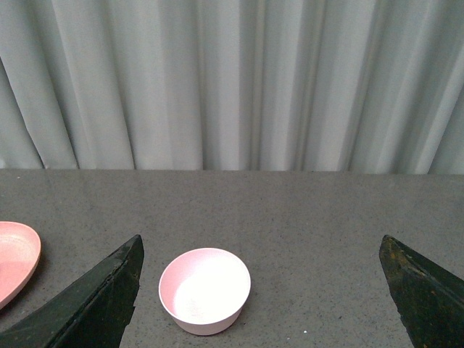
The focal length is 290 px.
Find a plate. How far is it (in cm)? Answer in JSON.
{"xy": [19, 242], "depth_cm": 49.4}
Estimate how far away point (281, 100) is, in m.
0.671
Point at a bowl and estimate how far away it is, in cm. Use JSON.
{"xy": [205, 286], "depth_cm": 43.2}
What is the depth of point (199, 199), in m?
0.630
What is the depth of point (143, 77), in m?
0.629
